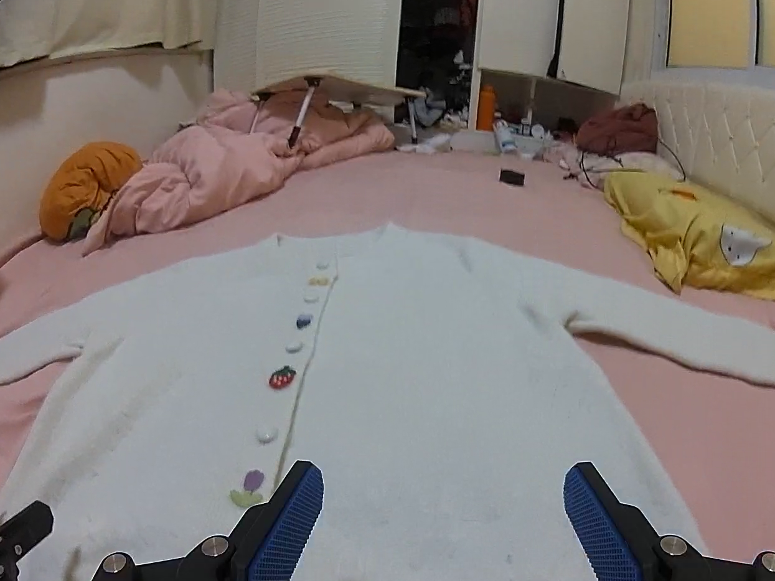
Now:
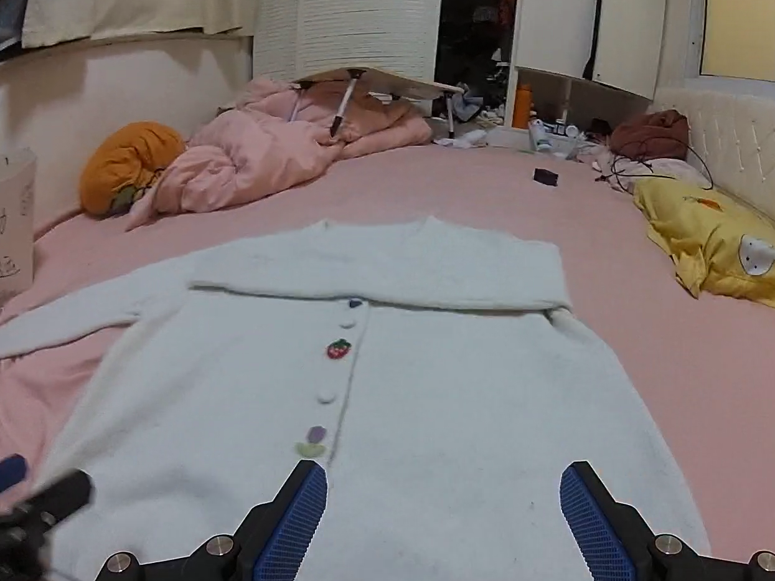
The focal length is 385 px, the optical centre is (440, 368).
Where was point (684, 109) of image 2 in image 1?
[652, 102]
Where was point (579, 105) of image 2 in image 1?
[544, 104]
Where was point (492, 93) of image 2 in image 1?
[455, 96]
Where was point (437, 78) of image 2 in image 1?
[399, 83]
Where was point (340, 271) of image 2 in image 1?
[291, 287]
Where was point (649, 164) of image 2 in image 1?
[618, 158]
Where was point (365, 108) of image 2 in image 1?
[325, 117]
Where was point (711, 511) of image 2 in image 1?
[716, 533]
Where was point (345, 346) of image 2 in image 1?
[289, 374]
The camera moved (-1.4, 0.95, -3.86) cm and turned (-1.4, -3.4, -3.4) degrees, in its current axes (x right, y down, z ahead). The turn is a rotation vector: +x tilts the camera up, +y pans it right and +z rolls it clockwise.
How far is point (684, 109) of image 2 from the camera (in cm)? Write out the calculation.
Match in image 1: (652, 102)
Lens distortion: too large to triangulate
Depth ≈ 99.4 cm
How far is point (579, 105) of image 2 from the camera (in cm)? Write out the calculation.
Match in image 1: (544, 104)
Lens distortion: too large to triangulate
Depth ≈ 146.2 cm
